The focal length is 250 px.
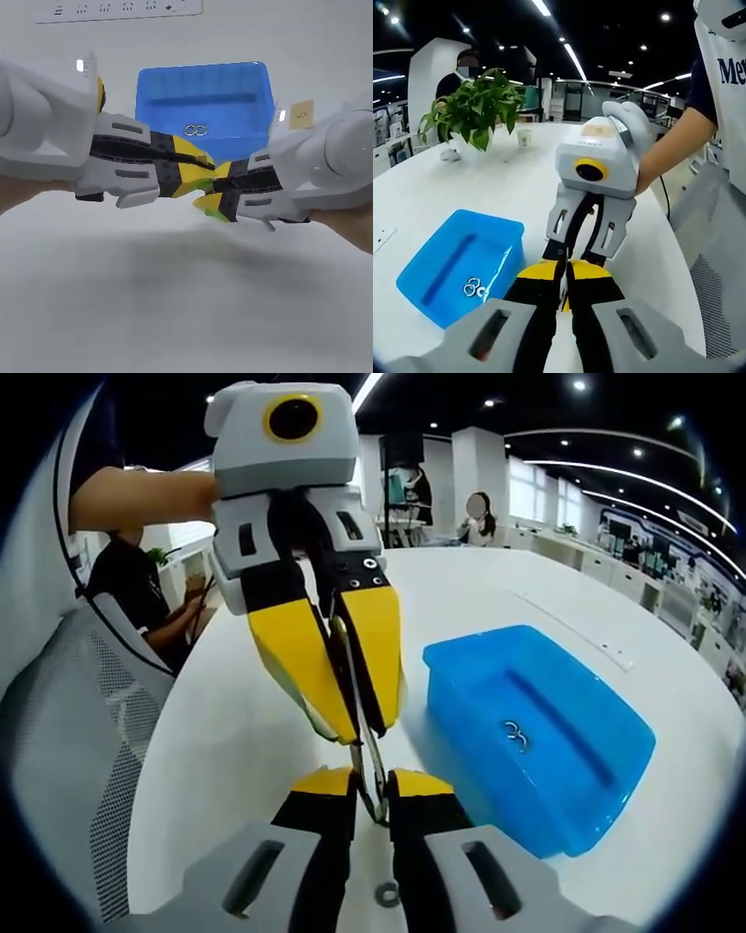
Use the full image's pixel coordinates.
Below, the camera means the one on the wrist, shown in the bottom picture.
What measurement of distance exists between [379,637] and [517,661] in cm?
19.1

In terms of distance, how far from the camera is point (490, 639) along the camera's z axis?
0.193 metres

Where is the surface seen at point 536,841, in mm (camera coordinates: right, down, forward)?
(83, 95, 80)

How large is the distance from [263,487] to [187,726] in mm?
211

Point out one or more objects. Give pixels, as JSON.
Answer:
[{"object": "slim metal tweezers", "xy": [374, 749]}]

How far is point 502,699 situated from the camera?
0.645 ft

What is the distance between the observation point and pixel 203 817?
4.31 inches

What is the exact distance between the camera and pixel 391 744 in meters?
0.170

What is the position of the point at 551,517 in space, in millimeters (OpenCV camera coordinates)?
(4124, -3339, 3989)

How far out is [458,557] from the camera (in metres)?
0.665

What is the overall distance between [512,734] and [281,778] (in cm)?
17.2

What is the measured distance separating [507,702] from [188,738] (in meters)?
0.287

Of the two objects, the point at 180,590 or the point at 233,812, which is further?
the point at 180,590

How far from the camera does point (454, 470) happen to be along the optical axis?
137.47 inches

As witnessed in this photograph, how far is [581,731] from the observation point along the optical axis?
5.73 inches

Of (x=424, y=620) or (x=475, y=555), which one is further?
(x=475, y=555)

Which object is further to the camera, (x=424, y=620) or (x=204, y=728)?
(x=424, y=620)

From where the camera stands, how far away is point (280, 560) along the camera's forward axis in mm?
83
